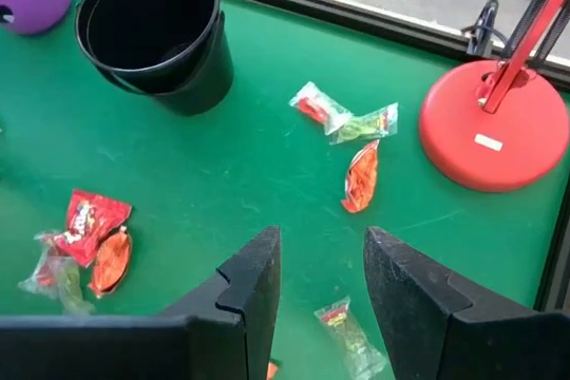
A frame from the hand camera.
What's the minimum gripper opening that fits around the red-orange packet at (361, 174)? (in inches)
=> 1.2 inches
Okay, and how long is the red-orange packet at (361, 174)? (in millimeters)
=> 72 millimeters
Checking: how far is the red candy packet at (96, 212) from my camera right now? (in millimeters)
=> 390 millimeters
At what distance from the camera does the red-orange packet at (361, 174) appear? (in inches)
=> 14.1 inches
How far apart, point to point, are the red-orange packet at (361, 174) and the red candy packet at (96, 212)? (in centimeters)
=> 30.0 centimeters
